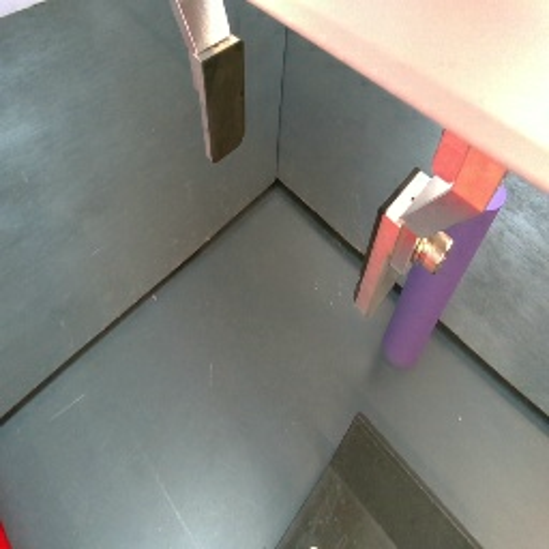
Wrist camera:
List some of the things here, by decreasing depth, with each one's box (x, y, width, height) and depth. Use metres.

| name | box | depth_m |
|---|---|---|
| dark gray tray | [279, 414, 201, 135] | 0.246 |
| purple cylinder | [384, 187, 122, 182] | 0.244 |

